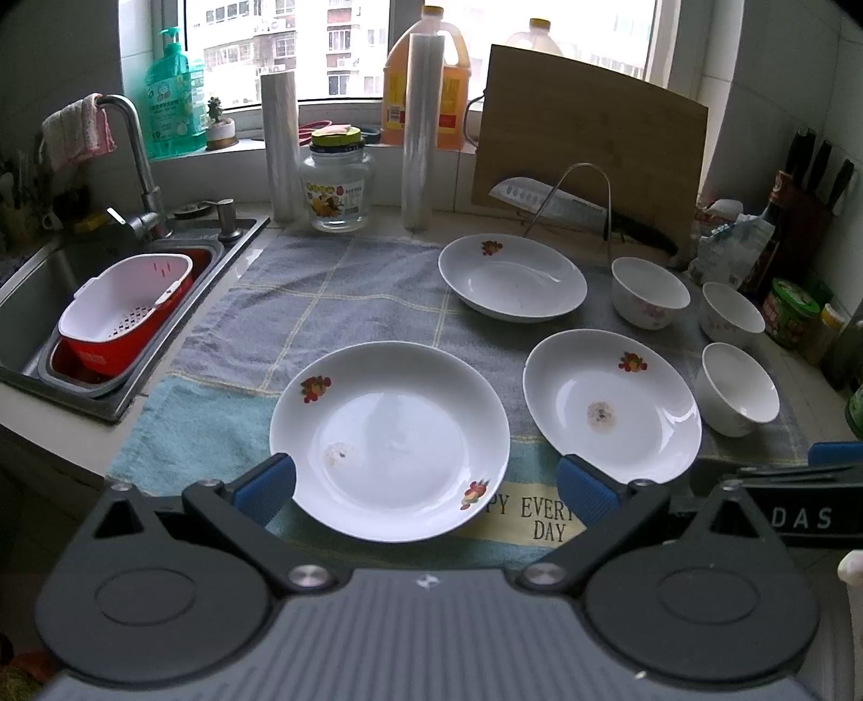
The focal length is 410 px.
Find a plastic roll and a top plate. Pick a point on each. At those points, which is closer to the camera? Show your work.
Plastic roll: pixel (426, 47), depth ~ 39.6 cm
Top plate: pixel (511, 278), depth ~ 48.6 cm
Comparison: 39.6 < 48.6
Answer: plastic roll
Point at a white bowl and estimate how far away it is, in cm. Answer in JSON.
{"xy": [735, 392], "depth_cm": 35.3}
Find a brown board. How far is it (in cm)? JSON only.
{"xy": [553, 112], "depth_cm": 45.9}
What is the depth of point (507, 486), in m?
0.294
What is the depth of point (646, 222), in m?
0.508
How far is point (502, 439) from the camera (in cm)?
29.1
